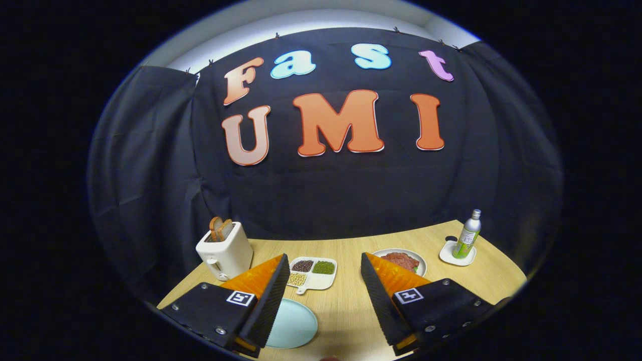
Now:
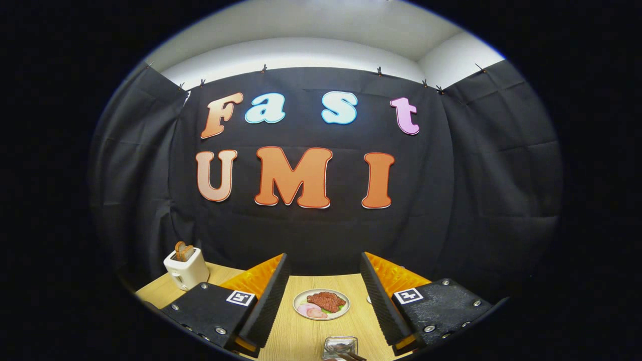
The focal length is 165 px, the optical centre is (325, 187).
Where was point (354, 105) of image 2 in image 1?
[385, 54]
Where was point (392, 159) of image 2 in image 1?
[437, 100]
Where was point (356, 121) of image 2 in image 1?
[392, 66]
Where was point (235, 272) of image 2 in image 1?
[284, 240]
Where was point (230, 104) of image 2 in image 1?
[250, 69]
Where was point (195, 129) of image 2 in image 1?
[215, 100]
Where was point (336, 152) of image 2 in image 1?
[380, 93]
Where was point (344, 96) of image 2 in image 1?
[373, 47]
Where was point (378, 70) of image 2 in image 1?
[395, 29]
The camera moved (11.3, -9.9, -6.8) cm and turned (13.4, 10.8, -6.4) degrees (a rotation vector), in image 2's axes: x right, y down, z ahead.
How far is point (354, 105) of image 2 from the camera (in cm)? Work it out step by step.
In image 1: (385, 54)
Lens distortion: too large to triangulate
Depth ≈ 81.4 cm
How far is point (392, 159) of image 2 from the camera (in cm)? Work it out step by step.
In image 1: (437, 100)
Lens distortion: too large to triangulate
Depth ≈ 81.3 cm
